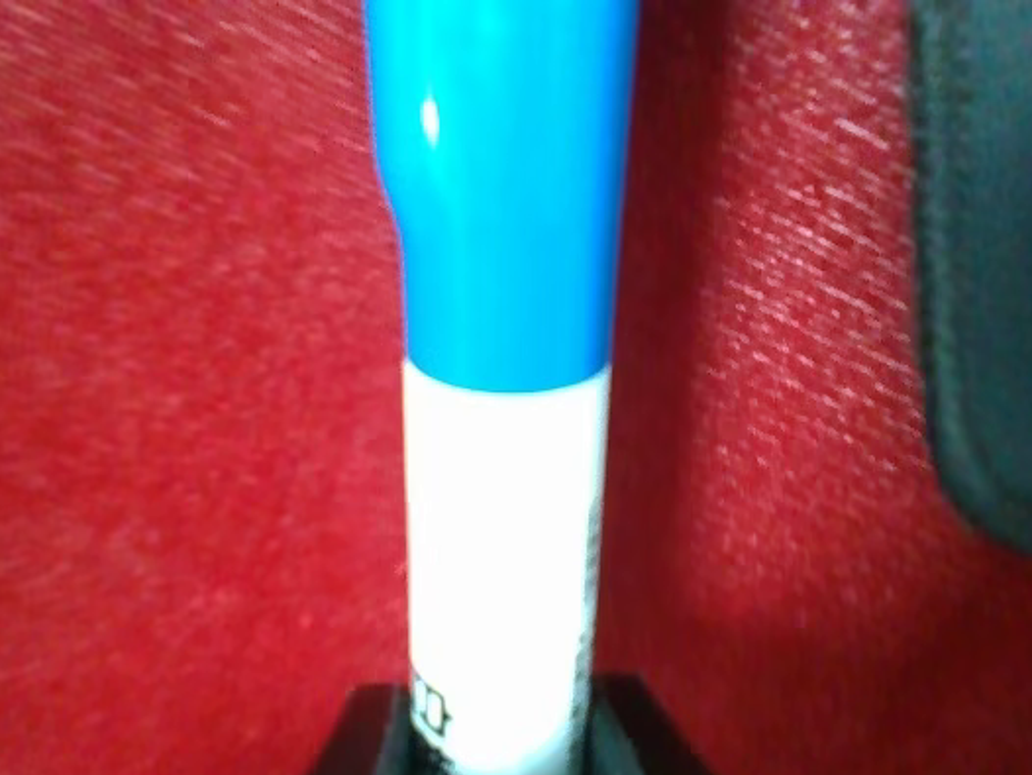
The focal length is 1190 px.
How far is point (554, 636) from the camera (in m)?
0.095
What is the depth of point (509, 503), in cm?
8.9
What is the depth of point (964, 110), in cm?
11.0
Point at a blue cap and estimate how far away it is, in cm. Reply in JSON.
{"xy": [503, 97], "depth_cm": 7.6}
